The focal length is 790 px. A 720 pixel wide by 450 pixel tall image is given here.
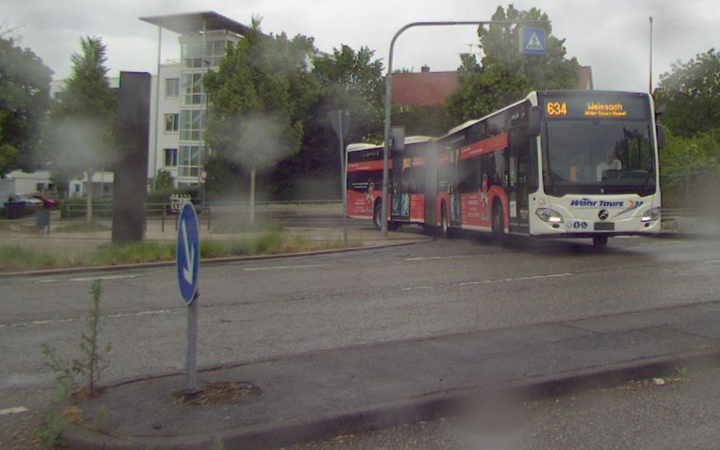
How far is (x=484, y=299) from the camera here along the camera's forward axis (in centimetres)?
887

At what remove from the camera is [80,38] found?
33377 millimetres

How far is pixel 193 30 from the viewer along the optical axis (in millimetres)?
72116

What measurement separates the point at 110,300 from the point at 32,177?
7862 cm

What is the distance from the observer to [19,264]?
40.1 feet

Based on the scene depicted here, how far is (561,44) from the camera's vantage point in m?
46.4

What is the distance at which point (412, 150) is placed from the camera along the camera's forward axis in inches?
1014

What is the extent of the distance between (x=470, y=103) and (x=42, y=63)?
116 feet

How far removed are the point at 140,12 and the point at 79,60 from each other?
38.9 m

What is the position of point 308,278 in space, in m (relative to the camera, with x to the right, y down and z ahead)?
(-0.68, 0.68, 10.78)

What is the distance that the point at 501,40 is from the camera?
43952mm

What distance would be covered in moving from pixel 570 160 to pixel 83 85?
79.3 ft

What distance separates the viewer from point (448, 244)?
15357mm

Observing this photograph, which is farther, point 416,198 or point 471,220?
point 416,198

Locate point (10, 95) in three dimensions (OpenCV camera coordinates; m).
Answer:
(-25.60, -9.27, 59.34)

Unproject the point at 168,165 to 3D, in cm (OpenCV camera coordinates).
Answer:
(-1763, -539, 7415)

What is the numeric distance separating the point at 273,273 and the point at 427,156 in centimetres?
1425

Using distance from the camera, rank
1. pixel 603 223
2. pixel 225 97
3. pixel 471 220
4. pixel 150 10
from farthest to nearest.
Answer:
pixel 150 10 → pixel 225 97 → pixel 471 220 → pixel 603 223

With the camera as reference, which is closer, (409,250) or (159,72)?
(409,250)

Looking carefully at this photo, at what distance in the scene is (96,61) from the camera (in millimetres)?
33665

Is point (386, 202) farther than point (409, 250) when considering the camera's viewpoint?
Yes

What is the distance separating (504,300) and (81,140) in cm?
2788

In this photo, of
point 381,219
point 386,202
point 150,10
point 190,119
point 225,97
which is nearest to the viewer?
point 381,219
